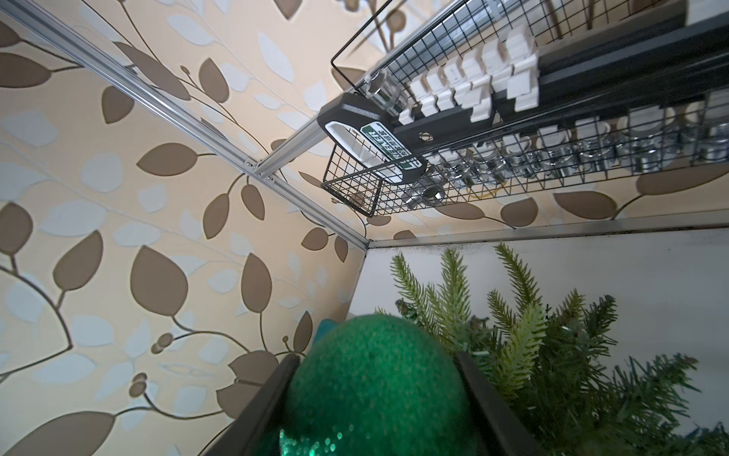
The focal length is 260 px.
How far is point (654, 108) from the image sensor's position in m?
0.142

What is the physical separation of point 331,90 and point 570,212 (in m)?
0.462

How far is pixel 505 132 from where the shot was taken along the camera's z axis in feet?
0.608

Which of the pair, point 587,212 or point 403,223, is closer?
point 587,212

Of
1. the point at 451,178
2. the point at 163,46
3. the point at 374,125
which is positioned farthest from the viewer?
the point at 163,46

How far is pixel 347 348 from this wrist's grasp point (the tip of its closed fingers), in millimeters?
24

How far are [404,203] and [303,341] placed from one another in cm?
65.3

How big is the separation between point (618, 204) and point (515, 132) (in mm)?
376

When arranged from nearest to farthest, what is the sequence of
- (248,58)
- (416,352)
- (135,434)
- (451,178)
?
(416,352), (451,178), (248,58), (135,434)

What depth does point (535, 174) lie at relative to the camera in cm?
21.0

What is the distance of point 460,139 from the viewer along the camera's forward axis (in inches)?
8.19

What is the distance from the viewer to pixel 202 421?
600 mm

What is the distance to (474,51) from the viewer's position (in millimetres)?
155

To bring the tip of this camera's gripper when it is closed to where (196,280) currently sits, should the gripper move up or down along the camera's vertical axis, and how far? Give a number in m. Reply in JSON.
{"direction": "down", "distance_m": 0.078}

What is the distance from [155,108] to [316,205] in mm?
444

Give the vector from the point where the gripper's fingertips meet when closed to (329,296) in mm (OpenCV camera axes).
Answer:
(-134, 178, 768)

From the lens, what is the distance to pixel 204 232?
64.2 cm

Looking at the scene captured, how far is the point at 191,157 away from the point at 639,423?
83.6cm

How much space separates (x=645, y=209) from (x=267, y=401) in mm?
569

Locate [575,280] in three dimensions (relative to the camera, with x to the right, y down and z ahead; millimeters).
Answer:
(348, 90, 431)

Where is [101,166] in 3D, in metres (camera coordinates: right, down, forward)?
(-0.560, -0.112, 0.532)

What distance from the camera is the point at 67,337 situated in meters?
0.480

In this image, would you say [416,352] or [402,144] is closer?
[416,352]

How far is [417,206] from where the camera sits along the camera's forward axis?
30.0 cm

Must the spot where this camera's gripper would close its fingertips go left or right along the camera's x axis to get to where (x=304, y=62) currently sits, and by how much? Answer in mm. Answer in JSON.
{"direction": "left", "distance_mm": 99}

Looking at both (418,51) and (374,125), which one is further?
(418,51)

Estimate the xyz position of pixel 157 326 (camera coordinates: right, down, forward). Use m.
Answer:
(-0.471, 0.213, 0.564)
